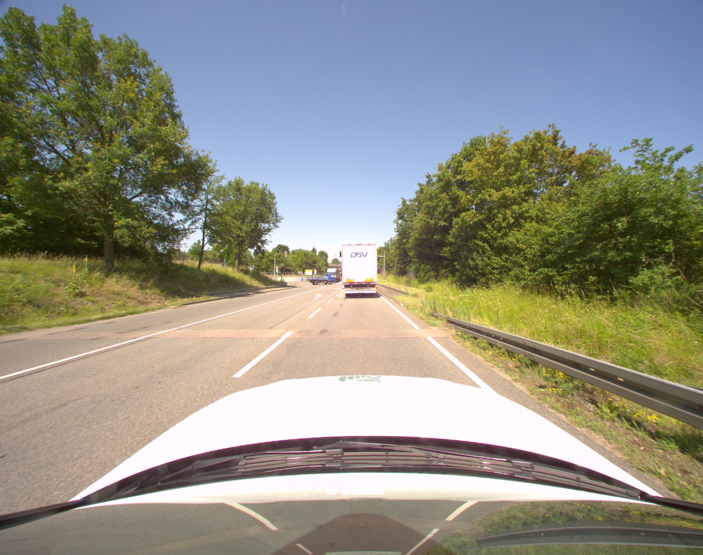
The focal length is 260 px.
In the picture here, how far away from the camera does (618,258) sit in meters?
7.09

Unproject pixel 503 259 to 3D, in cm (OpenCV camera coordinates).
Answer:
(744, -82, 1332)

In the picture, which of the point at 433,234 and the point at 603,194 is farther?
the point at 433,234

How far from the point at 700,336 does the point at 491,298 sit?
21.0 feet

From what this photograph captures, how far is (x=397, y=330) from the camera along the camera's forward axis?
725 cm

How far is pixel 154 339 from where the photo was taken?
6513 mm

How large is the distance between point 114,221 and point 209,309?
9672 millimetres

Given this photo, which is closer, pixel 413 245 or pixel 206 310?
pixel 206 310

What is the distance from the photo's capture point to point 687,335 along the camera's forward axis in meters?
4.75

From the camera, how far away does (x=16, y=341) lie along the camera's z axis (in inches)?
262

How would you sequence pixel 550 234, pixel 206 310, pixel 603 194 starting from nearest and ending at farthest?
pixel 603 194 → pixel 550 234 → pixel 206 310

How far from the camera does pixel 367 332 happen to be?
283 inches

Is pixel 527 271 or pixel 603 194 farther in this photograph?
pixel 527 271

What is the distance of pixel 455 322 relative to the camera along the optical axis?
7561 millimetres

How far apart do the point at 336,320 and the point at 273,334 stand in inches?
104

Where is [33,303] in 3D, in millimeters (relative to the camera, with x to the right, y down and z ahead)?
(-13488, 1158, 10974)

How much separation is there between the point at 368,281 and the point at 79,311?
599 inches

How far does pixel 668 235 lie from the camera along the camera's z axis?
704 centimetres

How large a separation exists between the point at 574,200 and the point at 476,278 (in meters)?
6.64

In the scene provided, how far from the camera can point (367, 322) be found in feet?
28.2

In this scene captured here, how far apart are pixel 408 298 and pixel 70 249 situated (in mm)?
27843

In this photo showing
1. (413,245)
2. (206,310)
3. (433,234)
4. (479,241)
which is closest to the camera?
(206,310)

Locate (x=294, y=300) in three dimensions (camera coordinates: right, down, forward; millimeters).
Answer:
(-4206, 1649, 17905)
